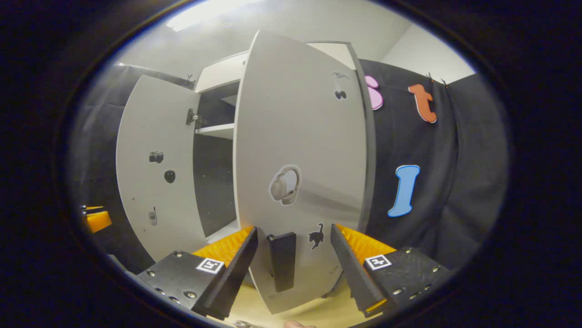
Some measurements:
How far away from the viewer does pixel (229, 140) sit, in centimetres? 60.5
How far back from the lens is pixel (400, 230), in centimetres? 54.9
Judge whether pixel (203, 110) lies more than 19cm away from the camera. yes
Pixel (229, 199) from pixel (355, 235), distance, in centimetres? 60.4
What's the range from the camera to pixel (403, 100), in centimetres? 47.7
